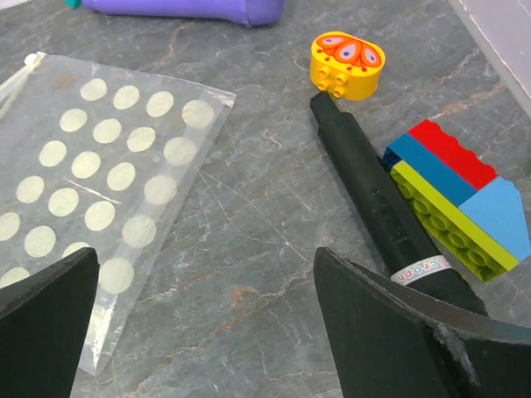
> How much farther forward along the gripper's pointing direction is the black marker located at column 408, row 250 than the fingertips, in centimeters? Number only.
5.3
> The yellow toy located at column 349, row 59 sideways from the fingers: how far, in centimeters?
12.0 right
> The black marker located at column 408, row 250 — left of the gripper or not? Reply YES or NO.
NO
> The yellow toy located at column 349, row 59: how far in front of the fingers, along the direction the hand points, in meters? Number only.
0.219
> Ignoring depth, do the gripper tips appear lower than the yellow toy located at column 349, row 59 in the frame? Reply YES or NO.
YES
